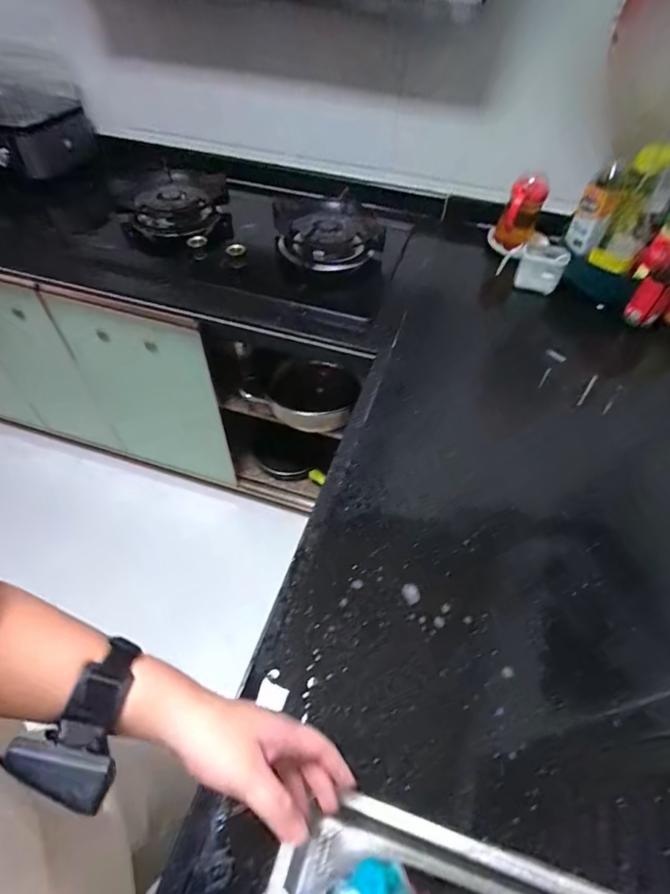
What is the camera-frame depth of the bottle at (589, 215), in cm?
93.4
